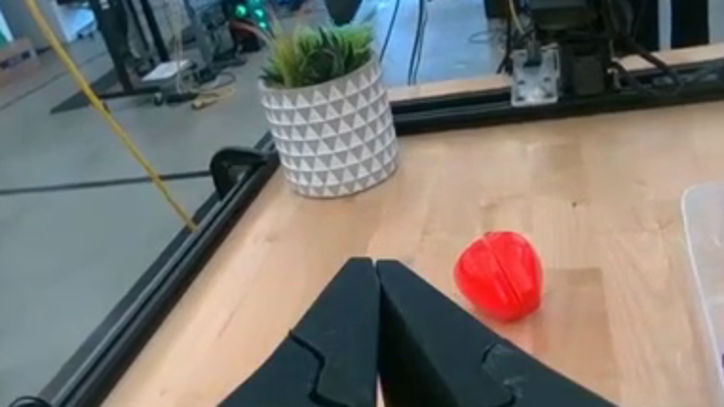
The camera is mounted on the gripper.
(1) How do the spot at (230, 8) and the spot at (424, 185) compare, which is closer to the camera? Reply in plain English.
Solution: The closer one is the spot at (424, 185).
(2) Is the spot at (175, 69) out past 2 m from the camera? (Y/N)
Solution: Y
(3) What's the camera depth reading for the spot at (323, 38) in m? Reply in plain English.
Solution: Depth: 0.60 m.
(4) The spot at (175, 69) is how far from the spot at (84, 141) in m? Reply in plain English.
Solution: Approximately 0.90 m.
